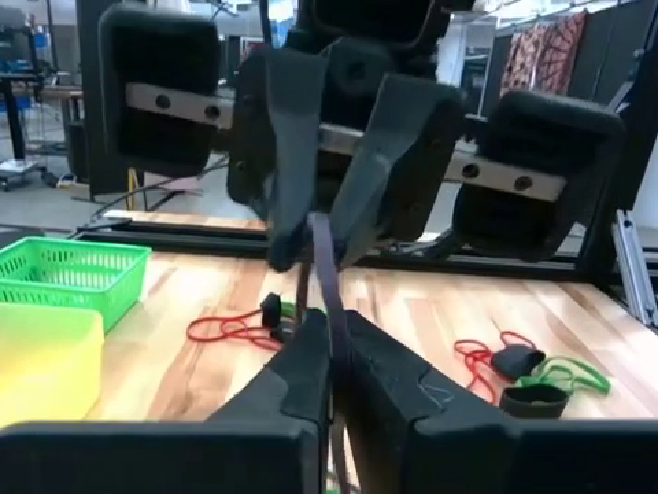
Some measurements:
- Which is closest to the camera between pixel (65, 210) and pixel (583, 177)? Reply in plain English.
- Pixel (583, 177) is the nearer one.
- Pixel (601, 33) is how far from the camera, in centimeters? No need to be exact. Reply in plain English.
- 348 cm.
- Depth to pixel (300, 246), please. In centimeters, please. No need to be exact. Reply in plain English.
- 11 cm or so.
- From this vantage point, how far off is pixel (506, 310), in centimeters? No need to be exact. Reply in plain English.
- About 54 cm.
- Is the camera closer to pixel (215, 92) than to pixel (122, 247)?
- yes
- How much distance lies between pixel (583, 177) and pixel (65, 210), point to point, in centimeters? No need to be exact. Reply in plain English.
- Best guess: 377 cm.
